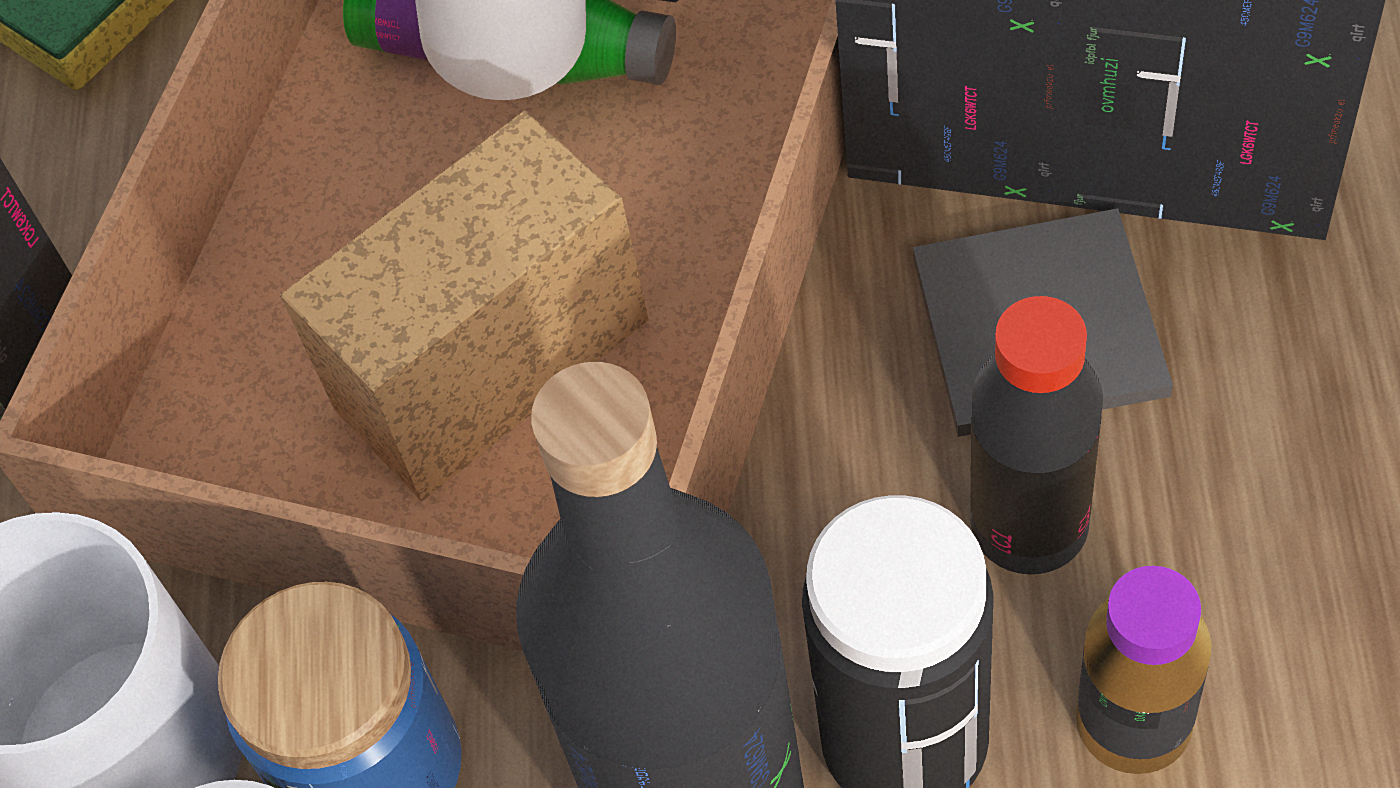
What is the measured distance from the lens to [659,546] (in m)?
0.624

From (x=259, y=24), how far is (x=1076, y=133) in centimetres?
35.3

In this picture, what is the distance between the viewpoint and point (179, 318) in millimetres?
969

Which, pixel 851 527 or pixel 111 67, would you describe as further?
pixel 111 67

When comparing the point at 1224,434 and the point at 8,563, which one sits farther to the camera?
the point at 1224,434

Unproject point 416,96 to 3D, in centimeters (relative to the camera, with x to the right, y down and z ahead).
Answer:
(-12.5, -13.1, 101.6)

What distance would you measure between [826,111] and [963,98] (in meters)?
0.056

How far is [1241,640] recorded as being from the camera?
2.808 feet

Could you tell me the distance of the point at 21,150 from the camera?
40.39 inches

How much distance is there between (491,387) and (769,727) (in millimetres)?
231

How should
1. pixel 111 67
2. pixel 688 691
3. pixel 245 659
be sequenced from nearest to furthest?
pixel 688 691, pixel 245 659, pixel 111 67

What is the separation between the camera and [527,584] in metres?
0.675

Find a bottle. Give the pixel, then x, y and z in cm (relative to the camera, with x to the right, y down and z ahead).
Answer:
(1035, 439), at (11.5, 1.6, 79.0)

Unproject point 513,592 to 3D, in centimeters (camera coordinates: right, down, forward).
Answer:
(-6.7, 7.1, 83.1)

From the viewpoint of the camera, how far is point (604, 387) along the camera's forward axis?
0.585 meters

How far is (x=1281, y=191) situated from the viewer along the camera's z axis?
3.003 feet

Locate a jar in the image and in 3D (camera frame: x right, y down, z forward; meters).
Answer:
(335, 695), at (-0.122, 0.101, 0.773)

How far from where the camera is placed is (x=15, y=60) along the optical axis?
1052 mm

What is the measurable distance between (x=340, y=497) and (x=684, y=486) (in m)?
0.167
